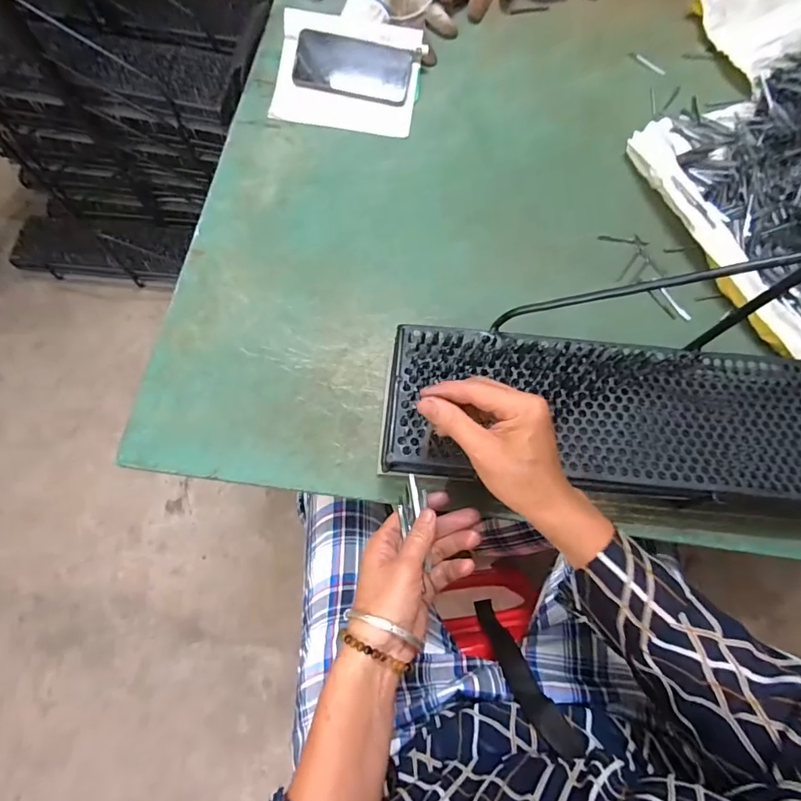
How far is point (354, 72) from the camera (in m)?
0.647
